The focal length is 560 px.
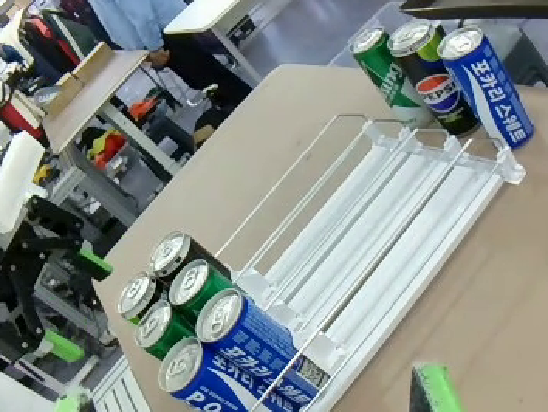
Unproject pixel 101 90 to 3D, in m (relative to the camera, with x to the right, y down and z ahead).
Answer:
(-0.796, -0.536, 2.481)

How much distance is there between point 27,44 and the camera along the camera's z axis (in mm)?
3538

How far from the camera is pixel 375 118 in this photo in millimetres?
779

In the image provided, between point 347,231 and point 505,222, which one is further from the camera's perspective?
point 347,231

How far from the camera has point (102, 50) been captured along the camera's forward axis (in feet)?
9.095

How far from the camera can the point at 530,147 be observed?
0.548 m

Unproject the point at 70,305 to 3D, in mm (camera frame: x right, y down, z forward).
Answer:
(-1063, 508, 2766)

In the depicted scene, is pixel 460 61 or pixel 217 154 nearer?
pixel 460 61

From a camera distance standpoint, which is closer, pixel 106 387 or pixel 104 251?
pixel 106 387

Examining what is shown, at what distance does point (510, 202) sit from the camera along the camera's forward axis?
1.706 feet

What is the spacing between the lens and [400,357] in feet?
1.599

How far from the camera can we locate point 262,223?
0.791 metres

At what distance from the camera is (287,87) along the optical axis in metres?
1.056

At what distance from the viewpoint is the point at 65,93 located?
2798 millimetres

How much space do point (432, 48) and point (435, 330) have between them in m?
0.289

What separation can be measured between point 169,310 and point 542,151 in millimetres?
406

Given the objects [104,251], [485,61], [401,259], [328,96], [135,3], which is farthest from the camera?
[104,251]

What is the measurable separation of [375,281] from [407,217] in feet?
0.270

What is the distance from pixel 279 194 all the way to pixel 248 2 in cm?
136.9

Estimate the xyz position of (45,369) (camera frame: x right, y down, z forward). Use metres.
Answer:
(-1.346, 0.938, 3.015)

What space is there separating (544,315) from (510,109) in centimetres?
21.9

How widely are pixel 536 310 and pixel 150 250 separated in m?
0.704

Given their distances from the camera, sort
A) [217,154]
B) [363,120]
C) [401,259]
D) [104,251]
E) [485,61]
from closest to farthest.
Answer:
1. [485,61]
2. [401,259]
3. [363,120]
4. [217,154]
5. [104,251]
